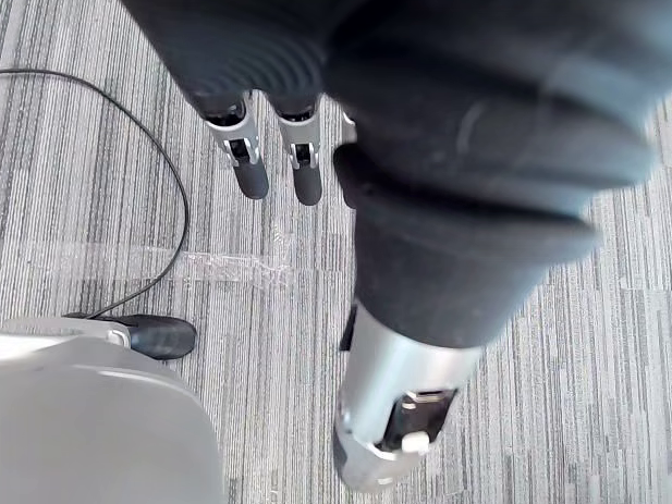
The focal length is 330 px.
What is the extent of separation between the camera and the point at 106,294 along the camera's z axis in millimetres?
531

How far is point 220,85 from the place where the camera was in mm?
69

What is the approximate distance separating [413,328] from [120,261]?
0.596m

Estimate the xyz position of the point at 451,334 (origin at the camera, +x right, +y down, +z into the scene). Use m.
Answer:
(0.023, 0.016, 0.064)

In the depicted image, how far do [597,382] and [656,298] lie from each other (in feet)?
1.605

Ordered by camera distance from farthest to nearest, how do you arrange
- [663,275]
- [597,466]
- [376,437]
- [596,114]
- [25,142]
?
[663,275], [597,466], [25,142], [376,437], [596,114]

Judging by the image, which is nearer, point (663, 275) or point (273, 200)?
point (273, 200)

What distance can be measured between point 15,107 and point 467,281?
0.721 m

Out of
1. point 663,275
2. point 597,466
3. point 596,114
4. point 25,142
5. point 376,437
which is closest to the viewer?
point 596,114

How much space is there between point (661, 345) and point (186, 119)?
1.607m

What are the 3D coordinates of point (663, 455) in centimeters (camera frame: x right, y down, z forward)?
(109.4, 68.0, 102.5)

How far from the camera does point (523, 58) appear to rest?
40 mm

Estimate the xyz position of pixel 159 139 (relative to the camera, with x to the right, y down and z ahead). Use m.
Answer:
(-0.299, -0.190, 0.580)

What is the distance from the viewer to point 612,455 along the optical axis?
91.3cm

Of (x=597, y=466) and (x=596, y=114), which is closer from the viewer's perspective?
(x=596, y=114)

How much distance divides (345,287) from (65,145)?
0.518 metres

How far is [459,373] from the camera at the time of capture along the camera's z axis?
0.071 meters

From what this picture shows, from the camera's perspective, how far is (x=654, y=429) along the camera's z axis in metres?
1.021

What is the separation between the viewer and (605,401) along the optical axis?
93.3 centimetres

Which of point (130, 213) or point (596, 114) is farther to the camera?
point (130, 213)

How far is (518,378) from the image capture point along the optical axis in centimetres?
80.7

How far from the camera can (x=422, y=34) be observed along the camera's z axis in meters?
0.045

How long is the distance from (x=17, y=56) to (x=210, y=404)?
2.056 ft
